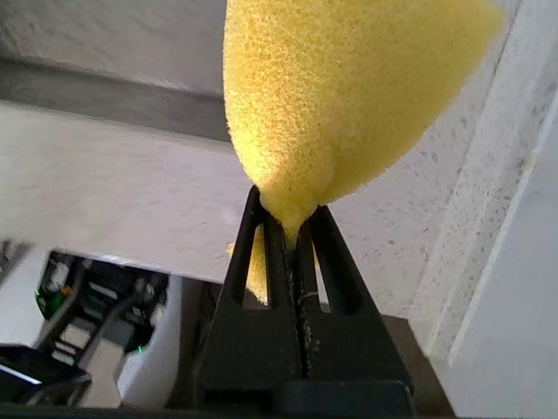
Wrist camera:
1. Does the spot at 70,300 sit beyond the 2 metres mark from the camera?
no
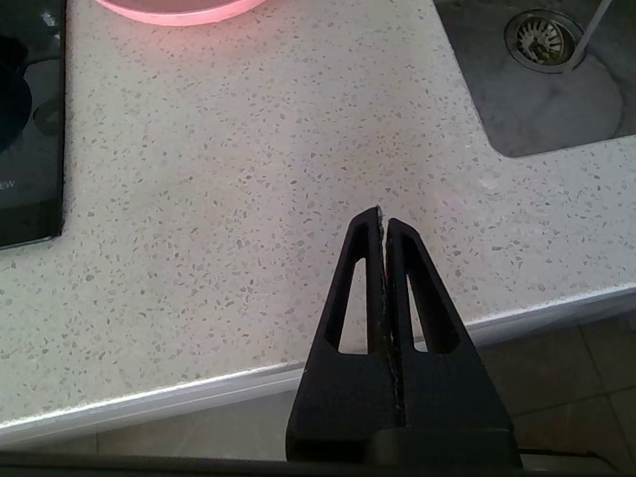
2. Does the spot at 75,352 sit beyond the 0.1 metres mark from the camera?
yes
